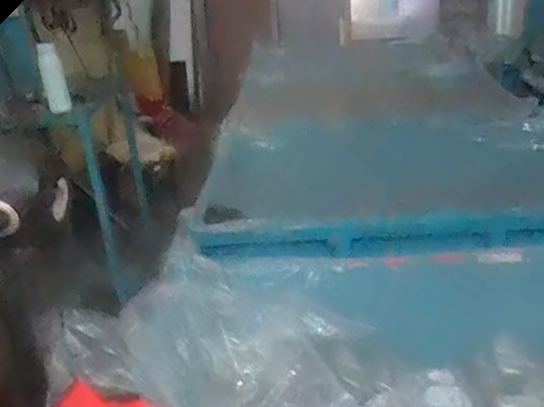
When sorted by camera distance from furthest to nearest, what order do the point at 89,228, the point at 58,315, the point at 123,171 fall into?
the point at 123,171, the point at 89,228, the point at 58,315

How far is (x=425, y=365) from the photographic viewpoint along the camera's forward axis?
159.5cm

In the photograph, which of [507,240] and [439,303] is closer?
[507,240]

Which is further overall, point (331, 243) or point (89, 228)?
point (89, 228)

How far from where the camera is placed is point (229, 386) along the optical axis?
101.6 cm

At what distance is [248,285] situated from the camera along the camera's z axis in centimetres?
115.6

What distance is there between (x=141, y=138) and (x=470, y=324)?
1.704 m

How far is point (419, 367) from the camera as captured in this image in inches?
63.14

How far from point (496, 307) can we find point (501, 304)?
0.016 metres

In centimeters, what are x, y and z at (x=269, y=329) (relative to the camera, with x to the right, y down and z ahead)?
(-0.5, 24.8, 107.4)

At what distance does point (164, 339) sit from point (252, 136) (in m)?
1.153

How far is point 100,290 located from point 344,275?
3.717 feet

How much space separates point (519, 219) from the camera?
1.305 metres

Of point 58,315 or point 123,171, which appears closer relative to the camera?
point 58,315

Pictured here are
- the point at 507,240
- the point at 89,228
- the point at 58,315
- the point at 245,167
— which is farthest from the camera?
the point at 245,167

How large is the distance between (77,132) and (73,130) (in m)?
0.017

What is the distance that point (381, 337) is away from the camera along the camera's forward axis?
159.4 cm

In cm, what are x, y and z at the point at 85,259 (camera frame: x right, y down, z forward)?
(-68.4, 20.7, 200.2)

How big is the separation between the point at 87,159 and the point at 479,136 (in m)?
1.372

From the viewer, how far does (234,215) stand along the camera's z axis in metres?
1.527

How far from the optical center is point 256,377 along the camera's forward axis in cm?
101.6

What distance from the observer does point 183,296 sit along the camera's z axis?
43.69 inches

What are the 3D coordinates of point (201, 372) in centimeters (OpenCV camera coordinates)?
(-13.4, 32.1, 103.6)
